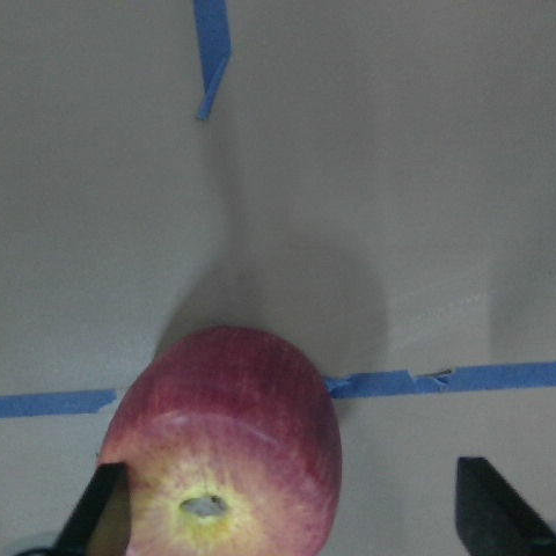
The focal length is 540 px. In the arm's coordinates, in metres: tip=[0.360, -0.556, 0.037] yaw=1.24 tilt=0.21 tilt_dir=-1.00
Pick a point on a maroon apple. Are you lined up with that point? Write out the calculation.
Maroon apple: at (225, 431)
Spot straight below the gripper: (289, 475)
Offset right in the image ≈ -0.016 m
Offset up in the image ≈ 0.025 m
Image right, in the arm's axes = (cos(yaw), sin(yaw)) = (cos(1.24), sin(1.24)) = (0.325, 0.946)
Image up, in the arm's axes = (-sin(yaw), cos(yaw)) = (-0.946, 0.325)
Move = offset right * image right + offset up * image up = -0.016 * (0.325, 0.946) + 0.025 * (-0.946, 0.325) = (-0.029, -0.007) m
Target = tip + move = (0.360, -0.556) + (-0.029, -0.007) = (0.331, -0.563) m
Distance to move = sqrt((-0.029)^2 + (-0.007)^2) = 0.030 m
Lined up (within 0.02 m)? 0.030 >= 0.02, so no
